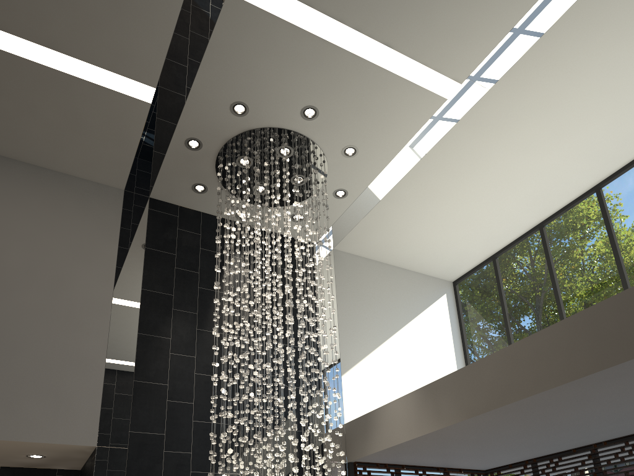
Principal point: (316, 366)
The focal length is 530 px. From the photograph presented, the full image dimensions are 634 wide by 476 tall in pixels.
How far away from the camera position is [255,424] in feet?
16.0

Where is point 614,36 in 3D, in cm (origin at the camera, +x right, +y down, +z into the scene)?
(270, -298, 484)

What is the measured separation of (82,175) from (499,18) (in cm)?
464

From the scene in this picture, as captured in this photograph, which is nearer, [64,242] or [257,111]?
[257,111]

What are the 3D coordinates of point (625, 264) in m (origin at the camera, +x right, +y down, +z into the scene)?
(3.62, -1.20, 6.27)

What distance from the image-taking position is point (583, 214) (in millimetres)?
6863

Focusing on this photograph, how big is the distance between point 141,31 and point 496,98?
3.44 m

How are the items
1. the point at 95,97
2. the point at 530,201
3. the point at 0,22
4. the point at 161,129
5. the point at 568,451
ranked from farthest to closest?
the point at 530,201 > the point at 568,451 > the point at 161,129 > the point at 95,97 > the point at 0,22

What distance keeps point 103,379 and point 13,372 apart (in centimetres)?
82

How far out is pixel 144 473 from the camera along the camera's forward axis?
5445mm

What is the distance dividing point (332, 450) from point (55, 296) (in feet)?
11.1

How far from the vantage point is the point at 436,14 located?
457 centimetres

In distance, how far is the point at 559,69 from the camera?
513 centimetres

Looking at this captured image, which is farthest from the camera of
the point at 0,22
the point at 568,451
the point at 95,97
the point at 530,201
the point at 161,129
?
the point at 530,201

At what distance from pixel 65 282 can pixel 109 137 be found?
160 centimetres

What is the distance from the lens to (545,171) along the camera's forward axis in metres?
6.47

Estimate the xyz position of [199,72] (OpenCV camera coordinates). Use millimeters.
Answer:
(-1097, -2747, 4990)

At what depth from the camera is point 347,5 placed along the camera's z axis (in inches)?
176

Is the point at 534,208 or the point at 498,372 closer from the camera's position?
the point at 498,372

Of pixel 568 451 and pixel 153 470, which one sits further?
pixel 568 451

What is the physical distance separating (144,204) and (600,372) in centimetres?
532

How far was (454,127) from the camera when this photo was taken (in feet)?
18.9

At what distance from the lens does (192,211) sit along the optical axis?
6.82 m
